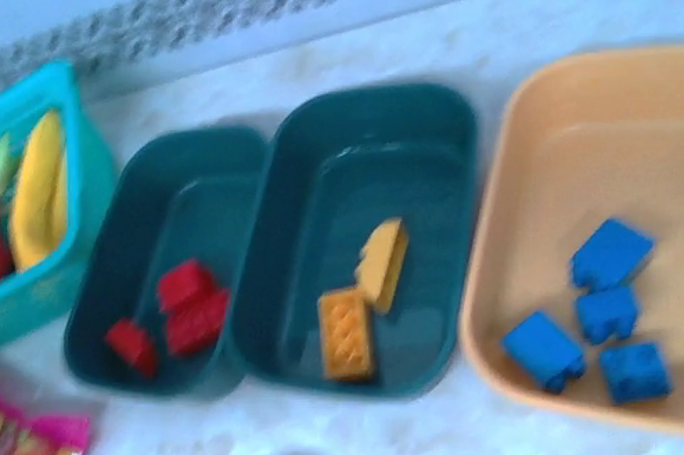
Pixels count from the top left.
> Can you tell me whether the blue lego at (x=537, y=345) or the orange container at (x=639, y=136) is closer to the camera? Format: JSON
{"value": "blue lego"}
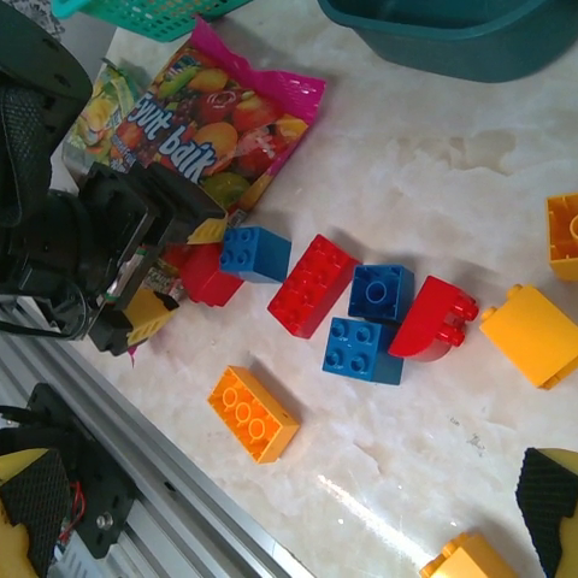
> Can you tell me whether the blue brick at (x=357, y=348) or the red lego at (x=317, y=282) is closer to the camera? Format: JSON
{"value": "blue brick"}
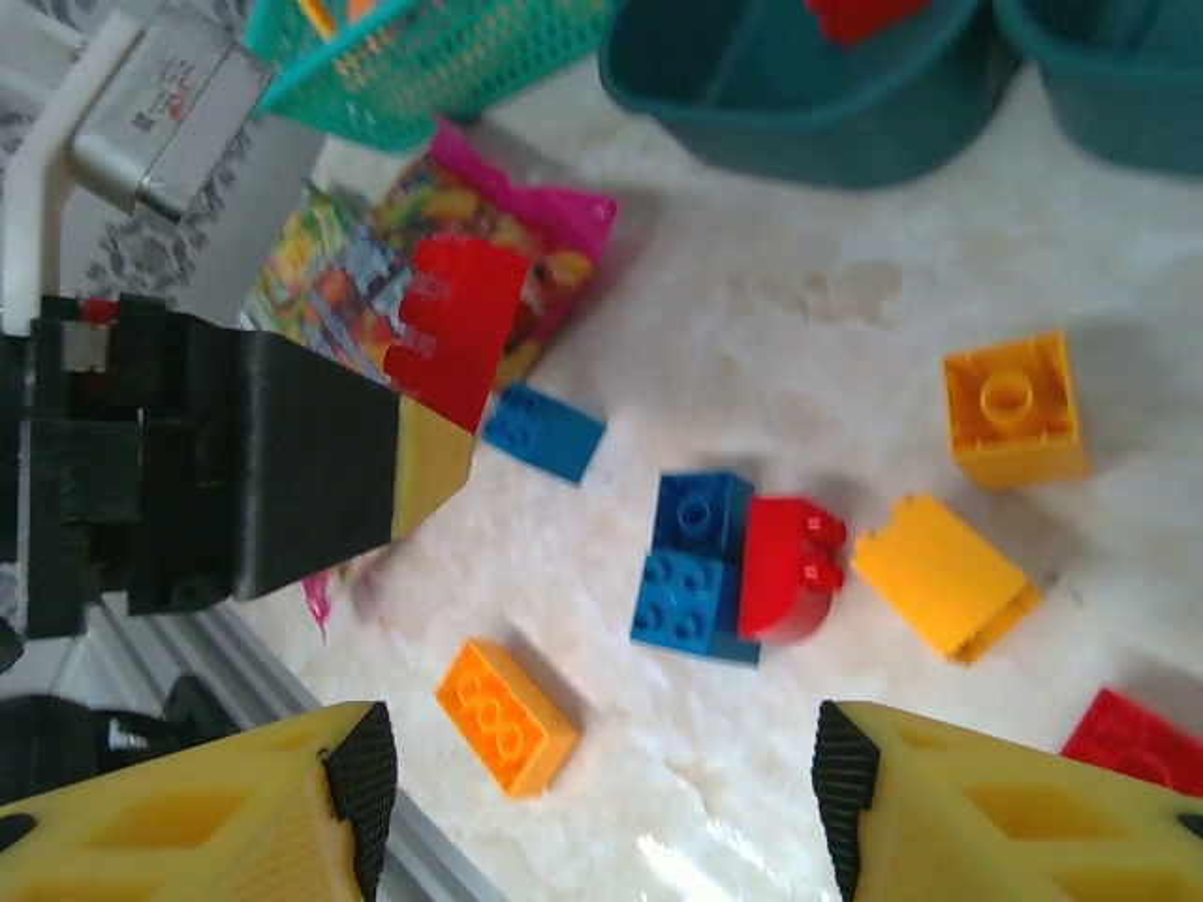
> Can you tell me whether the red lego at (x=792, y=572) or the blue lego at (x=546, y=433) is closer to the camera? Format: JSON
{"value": "red lego"}
